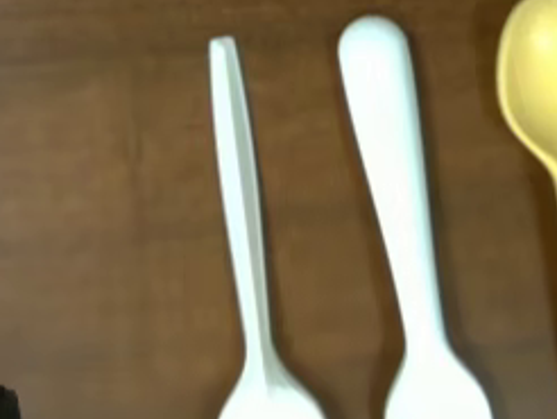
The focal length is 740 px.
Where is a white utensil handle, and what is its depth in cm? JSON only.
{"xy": [376, 69], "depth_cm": 23.4}
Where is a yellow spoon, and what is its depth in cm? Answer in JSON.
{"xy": [549, 71], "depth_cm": 22.8}
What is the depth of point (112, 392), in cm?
23.1
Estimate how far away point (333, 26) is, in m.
0.237
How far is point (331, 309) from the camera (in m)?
0.234
